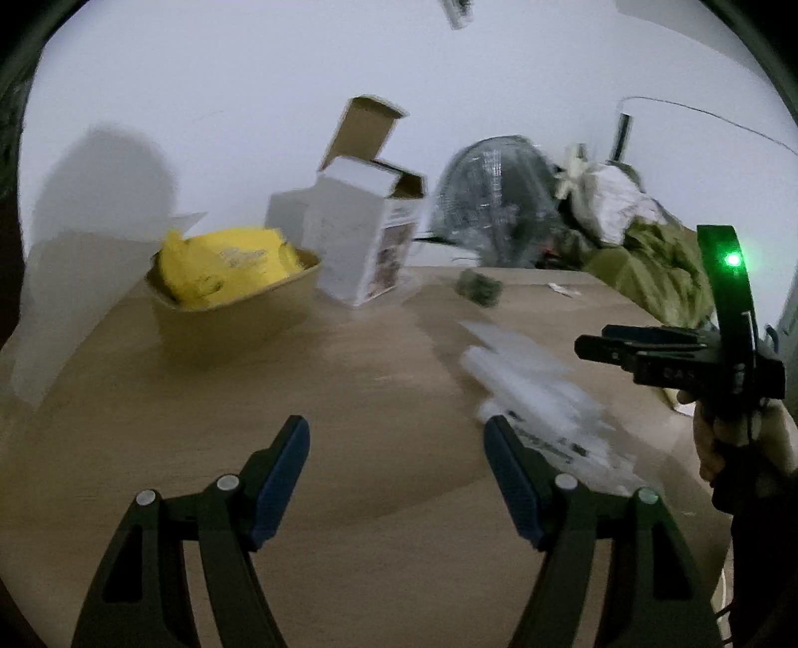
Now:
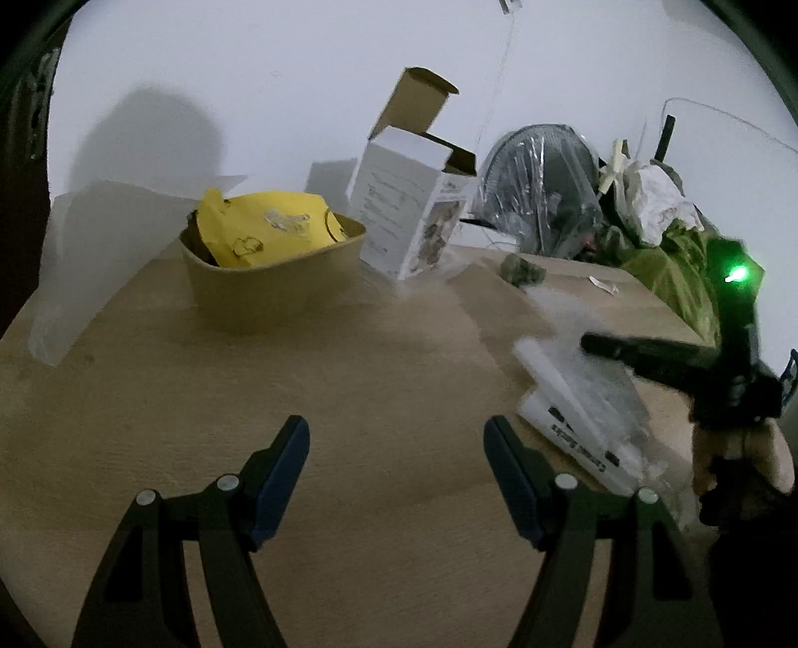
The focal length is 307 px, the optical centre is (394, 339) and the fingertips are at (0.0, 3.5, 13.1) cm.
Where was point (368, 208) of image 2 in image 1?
[322, 238]
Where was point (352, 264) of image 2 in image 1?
[310, 294]
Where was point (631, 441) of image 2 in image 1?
[597, 438]
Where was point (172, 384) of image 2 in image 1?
[144, 418]
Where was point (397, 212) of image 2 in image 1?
[350, 240]
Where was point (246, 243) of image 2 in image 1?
[207, 282]
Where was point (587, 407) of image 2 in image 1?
[547, 409]
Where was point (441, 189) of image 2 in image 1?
[391, 215]
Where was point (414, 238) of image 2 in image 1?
[367, 264]
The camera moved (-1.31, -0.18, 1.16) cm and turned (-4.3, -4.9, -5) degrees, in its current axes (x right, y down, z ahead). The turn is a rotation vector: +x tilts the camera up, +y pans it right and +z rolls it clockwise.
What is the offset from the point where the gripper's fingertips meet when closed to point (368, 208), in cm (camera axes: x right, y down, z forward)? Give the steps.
In image 1: (322, 238)
Lens distortion: too large to triangulate
Estimated depth ≈ 29.5 cm
Right of the camera ≈ -2.7 cm
Down from the camera ≈ -13.5 cm
From the fingertips = (right, down, depth) - fingertips = (-2.7, -13.5, 29.5) - (0.0, 3.5, 13.1) = (-2.7, -17.0, 16.4) cm
Between the fingers? no
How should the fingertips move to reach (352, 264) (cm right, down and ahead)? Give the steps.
In image 1: (310, 294)
Lens distortion: too large to triangulate
Estimated depth ≈ 26.8 cm
Right of the camera ≈ -3.8 cm
Down from the camera ≈ -6.7 cm
From the fingertips = (right, down, depth) - fingertips = (-3.8, -6.7, 26.8) - (0.0, 3.5, 13.1) = (-3.8, -10.2, 13.7) cm
Between the fingers? no
